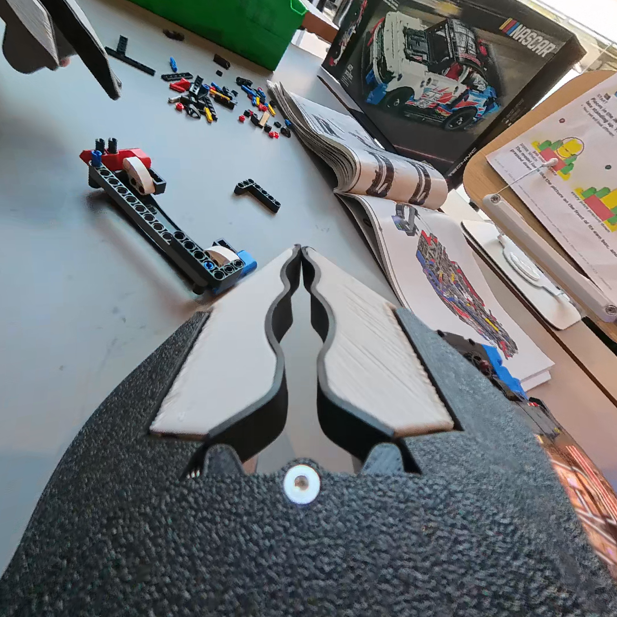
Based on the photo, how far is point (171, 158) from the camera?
0.836ft

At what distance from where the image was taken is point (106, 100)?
253 mm

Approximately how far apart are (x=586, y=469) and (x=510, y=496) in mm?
166

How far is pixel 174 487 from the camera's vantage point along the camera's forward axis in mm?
54

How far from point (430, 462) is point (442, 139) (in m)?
0.62

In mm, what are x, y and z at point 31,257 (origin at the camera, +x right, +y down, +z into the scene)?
(-141, -27, 157)

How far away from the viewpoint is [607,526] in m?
0.15

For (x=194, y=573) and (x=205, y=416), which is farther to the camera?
(x=205, y=416)

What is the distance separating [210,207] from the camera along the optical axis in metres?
0.24

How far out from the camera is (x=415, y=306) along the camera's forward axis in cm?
30.9

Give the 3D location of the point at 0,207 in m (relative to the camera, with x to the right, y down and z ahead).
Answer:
(-0.165, -0.056, 0.163)

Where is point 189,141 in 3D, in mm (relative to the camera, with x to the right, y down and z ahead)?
(-112, -157, 280)

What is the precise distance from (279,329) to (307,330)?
12.0 centimetres

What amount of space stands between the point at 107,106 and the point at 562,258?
1.710 feet

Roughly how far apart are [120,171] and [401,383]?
0.22m

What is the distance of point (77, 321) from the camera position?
153mm

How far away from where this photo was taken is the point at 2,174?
17.3cm

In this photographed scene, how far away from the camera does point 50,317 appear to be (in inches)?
5.83

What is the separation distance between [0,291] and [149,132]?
0.18m
